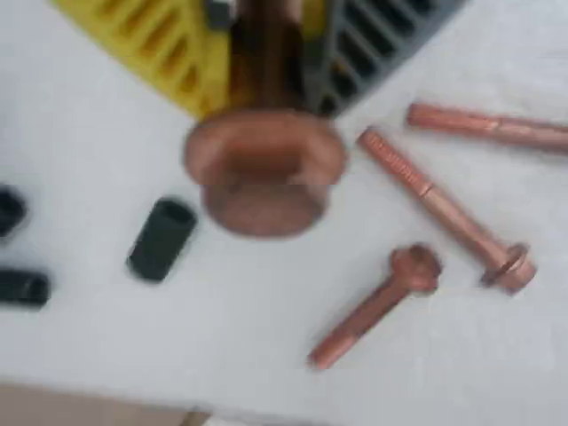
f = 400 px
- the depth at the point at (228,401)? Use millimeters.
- Approx. 224 millimetres.
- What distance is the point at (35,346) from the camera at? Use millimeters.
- Approx. 226 millimetres.
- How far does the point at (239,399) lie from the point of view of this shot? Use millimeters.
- Approx. 223 millimetres.
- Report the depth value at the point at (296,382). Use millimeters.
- Approx. 219 millimetres.
